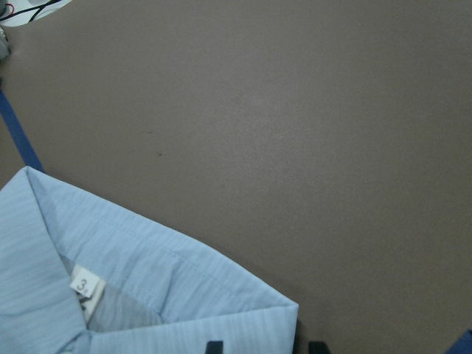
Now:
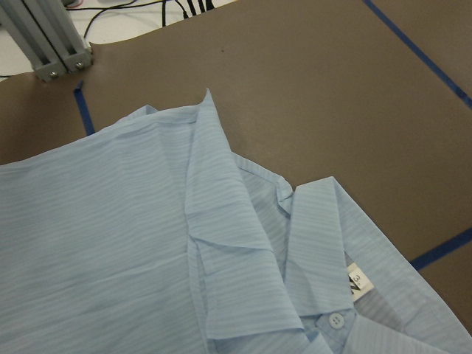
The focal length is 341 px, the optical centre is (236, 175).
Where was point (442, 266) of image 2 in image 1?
out of view
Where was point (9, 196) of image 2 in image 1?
out of view
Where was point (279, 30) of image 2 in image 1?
out of view
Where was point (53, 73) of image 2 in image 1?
out of view
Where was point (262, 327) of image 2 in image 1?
out of view
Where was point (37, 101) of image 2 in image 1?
out of view
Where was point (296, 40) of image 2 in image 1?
out of view
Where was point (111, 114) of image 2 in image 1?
[47, 109]
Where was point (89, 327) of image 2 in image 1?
out of view
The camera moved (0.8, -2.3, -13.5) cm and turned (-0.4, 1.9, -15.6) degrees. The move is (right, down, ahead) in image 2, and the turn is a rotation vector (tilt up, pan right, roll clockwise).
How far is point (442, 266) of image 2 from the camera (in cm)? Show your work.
In image 1: out of view, so can't triangulate
Depth by eye ≈ 30.0 cm
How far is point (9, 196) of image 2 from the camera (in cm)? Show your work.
In image 1: out of view, so can't triangulate
Depth by eye ≈ 35.2 cm
